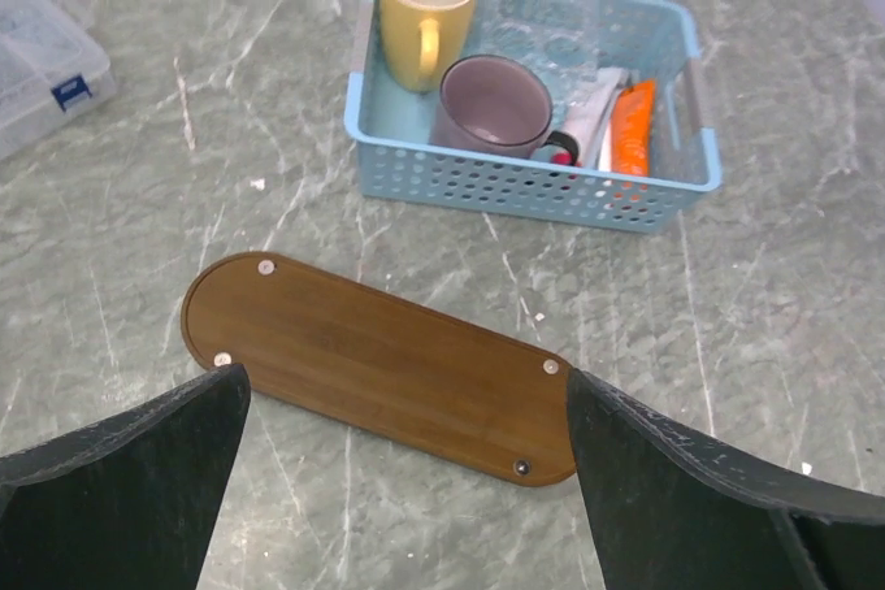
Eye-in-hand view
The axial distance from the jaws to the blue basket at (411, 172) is 28.4 cm.
